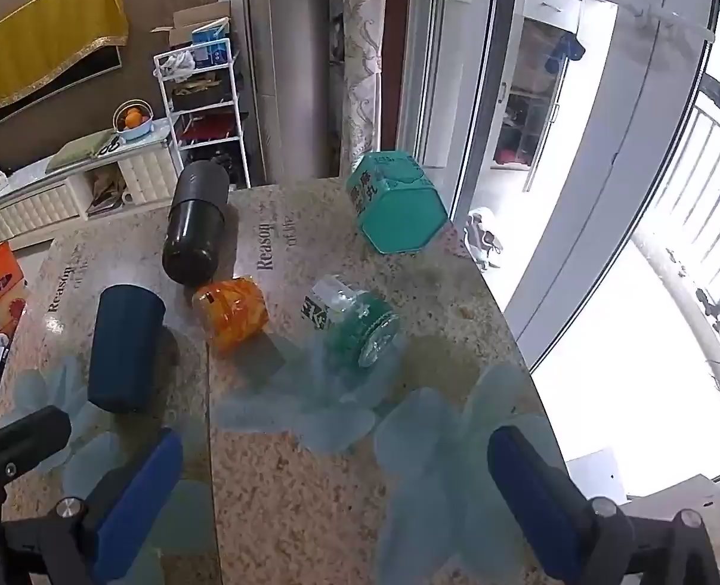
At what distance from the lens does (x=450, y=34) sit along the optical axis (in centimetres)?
121.8

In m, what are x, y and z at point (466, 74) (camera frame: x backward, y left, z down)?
(-0.910, -0.320, -0.644)

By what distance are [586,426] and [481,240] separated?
0.821 meters

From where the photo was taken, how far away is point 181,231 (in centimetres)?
37.8

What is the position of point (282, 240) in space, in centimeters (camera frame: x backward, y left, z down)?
(-46.5, 10.0, -6.8)

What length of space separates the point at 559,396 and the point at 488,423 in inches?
43.60

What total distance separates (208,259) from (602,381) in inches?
59.59

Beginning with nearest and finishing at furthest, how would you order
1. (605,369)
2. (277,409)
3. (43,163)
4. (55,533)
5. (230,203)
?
(55,533) < (277,409) < (230,203) < (605,369) < (43,163)

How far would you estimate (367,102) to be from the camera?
1386 millimetres

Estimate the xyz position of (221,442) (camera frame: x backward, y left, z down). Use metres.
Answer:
(-0.293, 0.124, 0.134)

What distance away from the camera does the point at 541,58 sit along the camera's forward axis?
1.200 meters

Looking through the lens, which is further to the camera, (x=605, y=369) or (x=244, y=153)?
(x=244, y=153)

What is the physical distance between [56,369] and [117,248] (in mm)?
207

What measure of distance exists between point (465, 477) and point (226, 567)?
22.0 cm

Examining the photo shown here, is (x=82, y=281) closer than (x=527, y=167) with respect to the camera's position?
Yes

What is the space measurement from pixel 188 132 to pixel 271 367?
1638mm

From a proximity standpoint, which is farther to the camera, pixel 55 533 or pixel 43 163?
pixel 43 163

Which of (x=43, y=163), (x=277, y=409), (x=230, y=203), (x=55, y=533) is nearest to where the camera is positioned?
(x=55, y=533)

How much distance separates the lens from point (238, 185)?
1.718 m

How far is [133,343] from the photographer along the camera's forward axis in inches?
11.58

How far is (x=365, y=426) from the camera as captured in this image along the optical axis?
0.313m

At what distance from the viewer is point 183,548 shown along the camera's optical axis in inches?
8.86

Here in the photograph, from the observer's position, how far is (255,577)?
218mm
